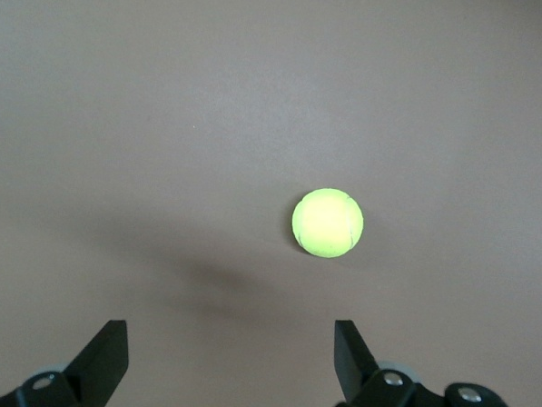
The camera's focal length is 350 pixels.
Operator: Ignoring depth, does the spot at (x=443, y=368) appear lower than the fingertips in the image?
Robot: yes
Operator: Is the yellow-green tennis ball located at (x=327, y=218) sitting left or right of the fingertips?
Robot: right
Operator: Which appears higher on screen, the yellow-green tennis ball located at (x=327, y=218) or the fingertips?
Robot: the yellow-green tennis ball located at (x=327, y=218)
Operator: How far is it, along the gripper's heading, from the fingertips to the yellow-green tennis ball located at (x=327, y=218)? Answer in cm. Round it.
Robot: 16cm
